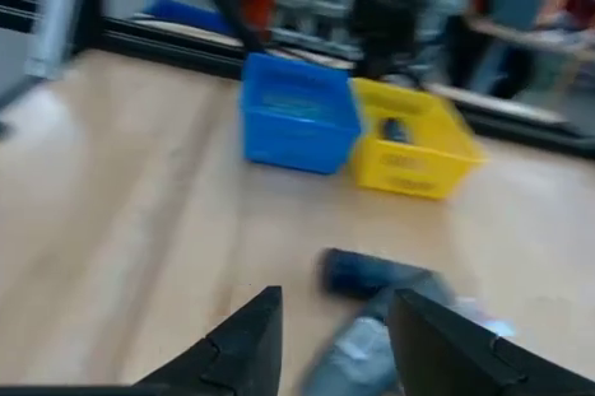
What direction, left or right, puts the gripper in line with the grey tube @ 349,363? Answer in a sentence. Measured against the claw, the grey tube @ 349,363 lies right.
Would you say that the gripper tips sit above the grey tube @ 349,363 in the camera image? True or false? True.
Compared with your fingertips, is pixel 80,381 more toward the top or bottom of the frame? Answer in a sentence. Pixel 80,381 is nearer the bottom of the frame than the fingertips.
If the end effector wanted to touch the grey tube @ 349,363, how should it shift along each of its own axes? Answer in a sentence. The TCP reaches the grey tube @ 349,363 after a tool-frame translation of 17 mm to the right, 85 mm down and 82 mm forward.
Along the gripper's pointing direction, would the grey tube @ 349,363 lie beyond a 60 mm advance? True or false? true
